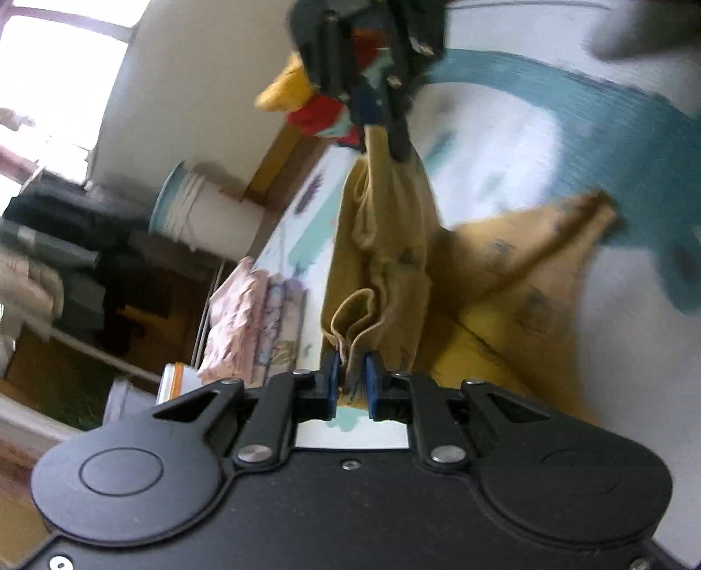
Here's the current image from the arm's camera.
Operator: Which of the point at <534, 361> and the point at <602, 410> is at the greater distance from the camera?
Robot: point at <534, 361>
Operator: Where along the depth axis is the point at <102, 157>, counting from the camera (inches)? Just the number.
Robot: 48.5
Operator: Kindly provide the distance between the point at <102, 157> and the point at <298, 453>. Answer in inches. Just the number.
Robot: 73.6
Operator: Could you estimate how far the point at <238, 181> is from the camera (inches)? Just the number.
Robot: 59.2
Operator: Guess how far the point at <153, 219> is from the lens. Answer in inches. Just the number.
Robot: 46.9
